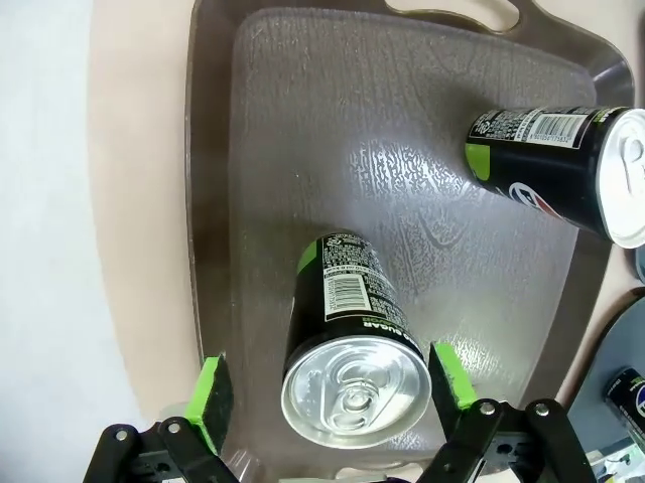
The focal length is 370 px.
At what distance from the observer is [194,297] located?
0.687 ft

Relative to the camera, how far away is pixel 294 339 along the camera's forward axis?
130mm

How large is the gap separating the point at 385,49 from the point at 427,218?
10.5 centimetres

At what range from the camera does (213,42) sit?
0.171 meters

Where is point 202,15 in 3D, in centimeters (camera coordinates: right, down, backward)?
(-6.3, -12.1, -15.8)

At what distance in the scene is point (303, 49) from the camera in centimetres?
18.6

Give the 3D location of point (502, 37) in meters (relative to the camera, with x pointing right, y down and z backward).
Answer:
(0.112, -0.130, -0.182)

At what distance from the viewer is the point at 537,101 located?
196 mm

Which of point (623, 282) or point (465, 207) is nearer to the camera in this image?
point (465, 207)

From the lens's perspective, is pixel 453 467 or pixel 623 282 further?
pixel 623 282

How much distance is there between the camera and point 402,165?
209 millimetres

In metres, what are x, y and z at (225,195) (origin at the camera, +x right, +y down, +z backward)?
(-0.057, -0.030, -0.210)

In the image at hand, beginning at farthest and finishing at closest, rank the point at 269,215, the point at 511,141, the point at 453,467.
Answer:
the point at 269,215 > the point at 511,141 > the point at 453,467

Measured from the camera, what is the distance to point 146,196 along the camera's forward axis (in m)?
0.212

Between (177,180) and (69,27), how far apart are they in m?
0.140

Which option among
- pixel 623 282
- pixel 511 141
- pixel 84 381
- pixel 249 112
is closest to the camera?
pixel 511 141

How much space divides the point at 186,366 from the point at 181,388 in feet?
0.088

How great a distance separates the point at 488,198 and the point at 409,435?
8.31 inches

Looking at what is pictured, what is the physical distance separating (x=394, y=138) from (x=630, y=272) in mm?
253

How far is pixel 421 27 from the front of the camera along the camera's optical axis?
181mm

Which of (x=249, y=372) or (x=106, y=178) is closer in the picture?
(x=106, y=178)

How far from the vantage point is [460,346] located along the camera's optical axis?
0.835 feet

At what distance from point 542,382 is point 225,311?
0.888 ft
